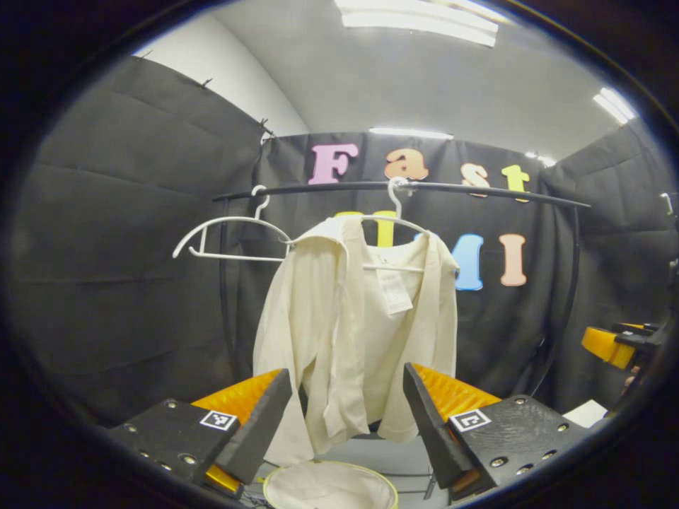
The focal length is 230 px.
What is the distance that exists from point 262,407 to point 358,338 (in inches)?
11.92

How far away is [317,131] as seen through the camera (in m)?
2.830

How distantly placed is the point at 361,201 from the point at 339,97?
84.24 inches

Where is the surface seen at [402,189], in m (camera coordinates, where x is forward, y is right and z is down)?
(0.414, 0.123, -0.146)

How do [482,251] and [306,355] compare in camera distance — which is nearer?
[306,355]

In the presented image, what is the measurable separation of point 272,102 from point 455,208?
86.83 inches

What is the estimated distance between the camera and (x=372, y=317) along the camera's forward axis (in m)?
0.402

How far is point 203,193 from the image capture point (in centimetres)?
87.3

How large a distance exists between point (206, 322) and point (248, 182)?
0.889 meters

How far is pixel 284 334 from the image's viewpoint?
0.977 feet

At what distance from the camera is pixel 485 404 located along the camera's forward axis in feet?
0.232

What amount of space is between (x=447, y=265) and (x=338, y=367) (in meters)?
0.315

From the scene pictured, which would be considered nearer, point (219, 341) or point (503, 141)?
point (219, 341)

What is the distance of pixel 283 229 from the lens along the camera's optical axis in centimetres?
114.9

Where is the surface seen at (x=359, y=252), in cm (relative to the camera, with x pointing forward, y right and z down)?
(36.9, 3.3, -0.5)

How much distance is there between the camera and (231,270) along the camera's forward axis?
106.7 cm

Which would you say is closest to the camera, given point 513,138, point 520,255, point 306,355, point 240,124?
point 306,355

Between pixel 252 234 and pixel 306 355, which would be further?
pixel 252 234

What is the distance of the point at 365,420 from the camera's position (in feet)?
1.296

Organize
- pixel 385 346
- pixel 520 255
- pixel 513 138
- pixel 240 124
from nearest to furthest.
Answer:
1. pixel 385 346
2. pixel 520 255
3. pixel 240 124
4. pixel 513 138

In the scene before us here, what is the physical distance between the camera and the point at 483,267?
891 mm

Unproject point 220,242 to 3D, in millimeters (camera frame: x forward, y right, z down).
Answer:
(557, -326, -39)

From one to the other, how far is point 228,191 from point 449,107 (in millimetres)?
2600
